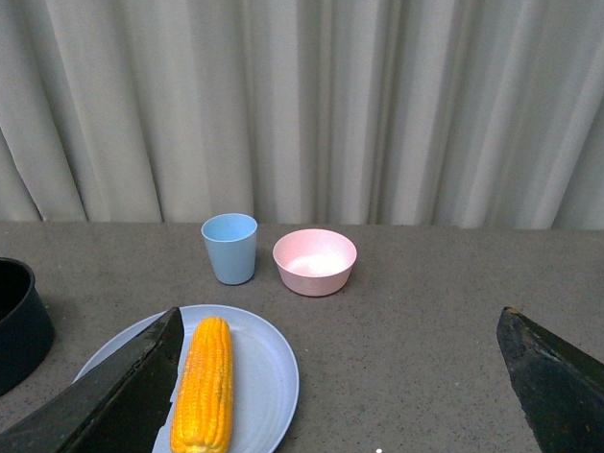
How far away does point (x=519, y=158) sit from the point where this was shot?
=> roughly 67.6 centimetres
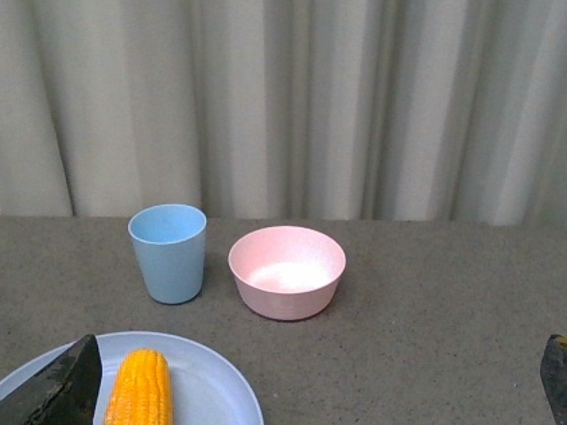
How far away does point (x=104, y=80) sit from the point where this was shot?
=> roughly 61.9 centimetres
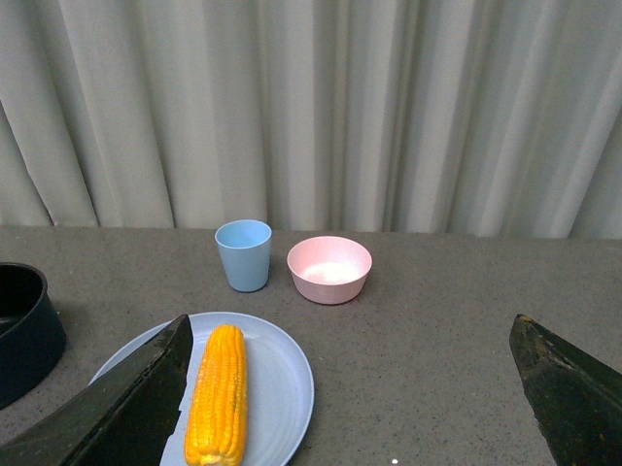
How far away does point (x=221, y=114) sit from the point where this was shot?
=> roughly 60.0 centimetres
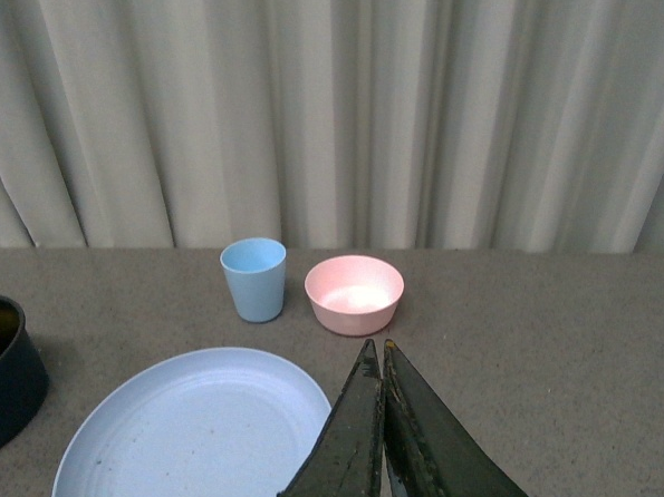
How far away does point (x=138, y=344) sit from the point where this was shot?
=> roughly 51.4 centimetres
